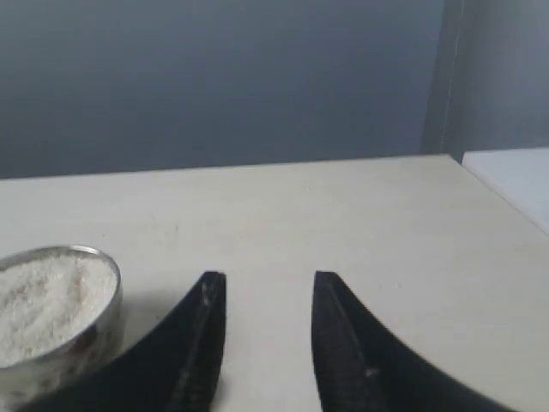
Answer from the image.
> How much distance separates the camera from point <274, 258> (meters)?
about 0.477 meters
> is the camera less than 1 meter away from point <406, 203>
yes
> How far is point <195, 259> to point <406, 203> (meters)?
about 0.295 meters
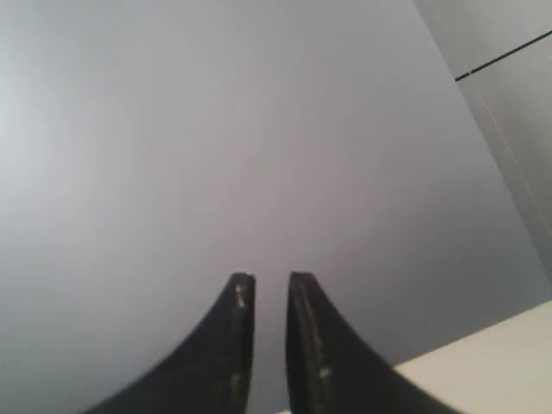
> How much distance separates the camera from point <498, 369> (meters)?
about 0.585 meters
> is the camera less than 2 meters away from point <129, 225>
yes
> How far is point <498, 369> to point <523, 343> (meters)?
about 0.066 meters
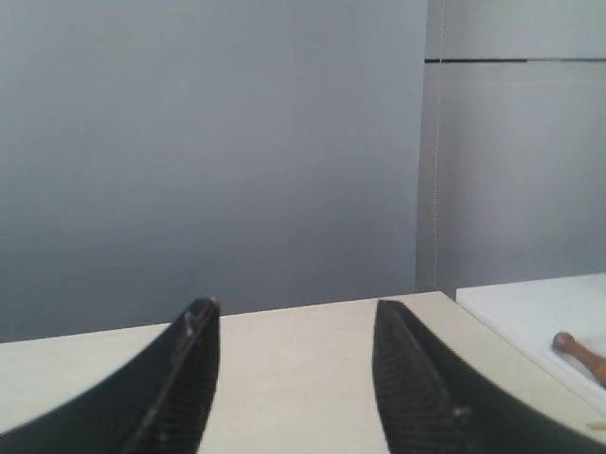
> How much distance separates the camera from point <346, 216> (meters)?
about 0.987 meters
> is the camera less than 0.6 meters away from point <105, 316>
no
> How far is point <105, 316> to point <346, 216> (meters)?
about 0.513 meters
